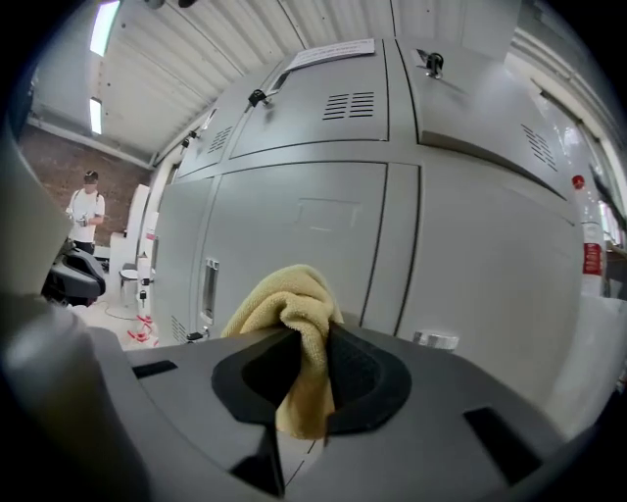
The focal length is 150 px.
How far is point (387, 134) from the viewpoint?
130 mm

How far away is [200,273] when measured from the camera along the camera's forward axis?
0.716 feet

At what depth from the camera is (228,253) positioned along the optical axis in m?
0.192

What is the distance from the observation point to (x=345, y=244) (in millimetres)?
135

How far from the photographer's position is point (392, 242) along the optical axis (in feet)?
0.393

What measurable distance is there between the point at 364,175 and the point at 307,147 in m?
0.086

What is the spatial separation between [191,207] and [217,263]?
0.168m

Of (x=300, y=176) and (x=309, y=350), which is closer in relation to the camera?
(x=309, y=350)

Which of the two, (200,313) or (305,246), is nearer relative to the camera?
(305,246)

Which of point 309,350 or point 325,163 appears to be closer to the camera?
point 309,350

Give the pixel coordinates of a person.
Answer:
[86, 217]

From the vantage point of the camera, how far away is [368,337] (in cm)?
7.6

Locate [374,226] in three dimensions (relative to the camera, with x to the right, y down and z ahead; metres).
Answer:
(0.053, -0.019, 0.127)

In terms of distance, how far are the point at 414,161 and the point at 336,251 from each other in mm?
120

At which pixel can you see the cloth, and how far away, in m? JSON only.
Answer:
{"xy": [290, 314], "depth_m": 0.089}

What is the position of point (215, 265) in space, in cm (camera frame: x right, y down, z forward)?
(-15.5, 2.6, 20.3)

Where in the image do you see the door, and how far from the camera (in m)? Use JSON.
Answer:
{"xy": [294, 225], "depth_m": 0.157}

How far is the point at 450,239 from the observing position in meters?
0.101

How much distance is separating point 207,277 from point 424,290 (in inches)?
11.36

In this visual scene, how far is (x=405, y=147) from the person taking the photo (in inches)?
4.80
